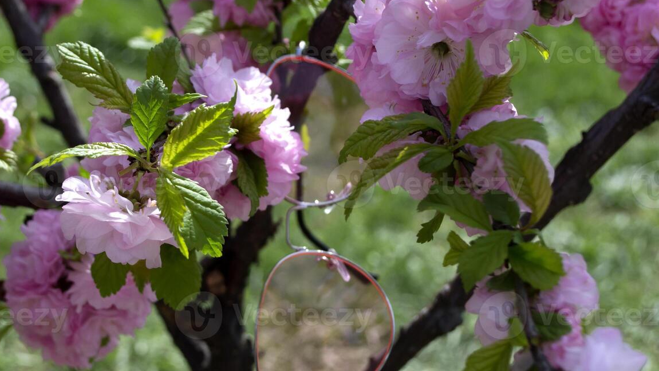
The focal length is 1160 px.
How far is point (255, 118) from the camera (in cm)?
41.4
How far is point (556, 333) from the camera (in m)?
0.36
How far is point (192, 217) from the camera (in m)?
0.38
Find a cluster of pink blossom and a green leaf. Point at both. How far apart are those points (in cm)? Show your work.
Cluster of pink blossom: at (571, 356), depth ≈ 35.6 cm
Green leaf: at (87, 153), depth ≈ 37.6 cm
Difference in the image plane ≈ 16.4 cm
Depth difference = 37.6 - 35.6 = 2.0 cm
Straight-line distance = √(difference in the image plane² + depth difference²) = √(16.4² + 2.0²) = 16.5 cm
